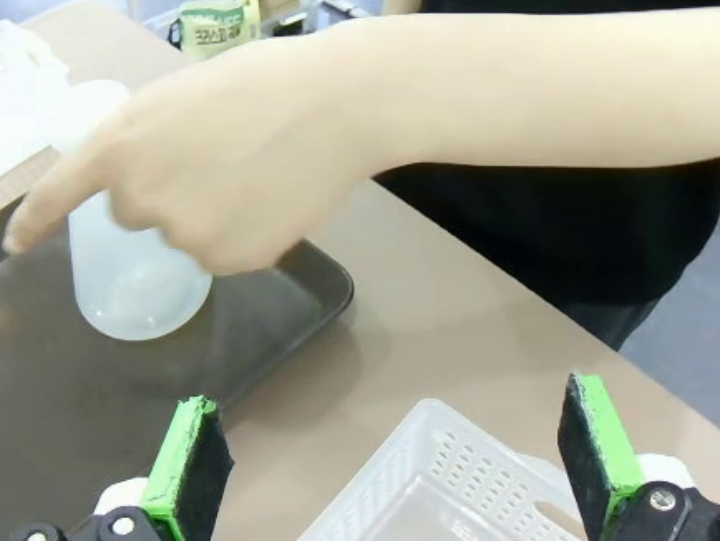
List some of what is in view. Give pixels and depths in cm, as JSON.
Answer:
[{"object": "flask", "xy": [133, 276], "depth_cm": 36.6}]

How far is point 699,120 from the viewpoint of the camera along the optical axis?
22.3 cm

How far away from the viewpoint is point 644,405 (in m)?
0.384

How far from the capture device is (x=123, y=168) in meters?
0.207

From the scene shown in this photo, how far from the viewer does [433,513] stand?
1.113 feet

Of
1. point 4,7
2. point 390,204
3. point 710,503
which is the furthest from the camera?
point 4,7

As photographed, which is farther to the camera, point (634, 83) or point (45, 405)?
point (45, 405)

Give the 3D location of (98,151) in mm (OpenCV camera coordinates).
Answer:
(-97, -44, 207)

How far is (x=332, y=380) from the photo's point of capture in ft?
1.307

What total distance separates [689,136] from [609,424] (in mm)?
174

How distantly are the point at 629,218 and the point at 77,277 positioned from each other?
41.2 centimetres

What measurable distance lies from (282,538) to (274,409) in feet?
0.286

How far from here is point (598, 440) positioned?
0.105m

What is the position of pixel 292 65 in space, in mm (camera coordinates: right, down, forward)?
(-24, -72, 202)

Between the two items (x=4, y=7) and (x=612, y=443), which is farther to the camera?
(x=4, y=7)

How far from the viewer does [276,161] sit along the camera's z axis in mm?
209

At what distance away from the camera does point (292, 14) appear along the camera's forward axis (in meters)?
2.134
